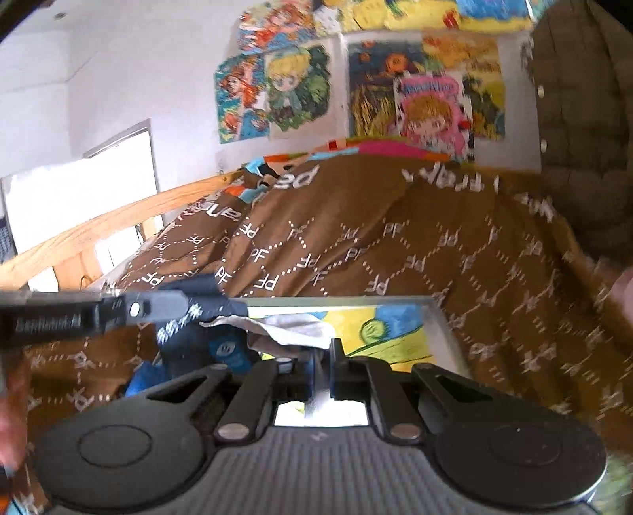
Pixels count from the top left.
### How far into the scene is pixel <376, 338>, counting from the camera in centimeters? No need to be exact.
38 centimeters

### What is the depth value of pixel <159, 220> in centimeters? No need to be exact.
69 centimeters

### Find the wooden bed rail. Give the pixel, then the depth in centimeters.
<99, 230>, 51 centimeters

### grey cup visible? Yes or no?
no

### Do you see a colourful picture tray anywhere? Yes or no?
yes

